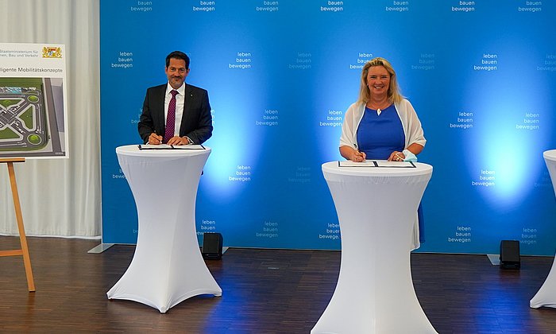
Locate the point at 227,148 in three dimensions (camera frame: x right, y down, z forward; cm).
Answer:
(-42, -16, 645)

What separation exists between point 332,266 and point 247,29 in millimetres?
2057

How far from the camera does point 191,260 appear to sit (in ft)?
16.2

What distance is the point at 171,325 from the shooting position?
448cm

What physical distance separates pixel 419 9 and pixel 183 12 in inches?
76.0

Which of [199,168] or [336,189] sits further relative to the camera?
[199,168]

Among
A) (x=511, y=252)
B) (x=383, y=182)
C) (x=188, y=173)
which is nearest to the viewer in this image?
(x=383, y=182)

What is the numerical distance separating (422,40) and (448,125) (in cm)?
71

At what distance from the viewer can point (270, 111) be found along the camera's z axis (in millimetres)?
6395

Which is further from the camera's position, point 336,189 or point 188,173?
point 188,173

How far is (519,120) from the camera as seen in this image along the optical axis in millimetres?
6172

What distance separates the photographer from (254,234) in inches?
257

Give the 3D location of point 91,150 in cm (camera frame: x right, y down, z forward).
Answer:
(-165, -14, 685)

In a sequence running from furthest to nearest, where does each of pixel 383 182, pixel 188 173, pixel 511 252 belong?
pixel 511 252, pixel 188 173, pixel 383 182

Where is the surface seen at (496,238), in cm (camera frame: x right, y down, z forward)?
(178, 59, 629)

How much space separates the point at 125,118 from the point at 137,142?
22 cm

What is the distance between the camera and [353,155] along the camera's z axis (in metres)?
4.71

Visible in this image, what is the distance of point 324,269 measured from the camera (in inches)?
230

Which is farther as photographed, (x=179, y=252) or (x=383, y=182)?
(x=179, y=252)

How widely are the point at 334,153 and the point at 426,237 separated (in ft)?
3.34

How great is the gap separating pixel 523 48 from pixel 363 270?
298 cm

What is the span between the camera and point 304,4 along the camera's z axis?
6.29 m

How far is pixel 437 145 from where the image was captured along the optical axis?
627cm
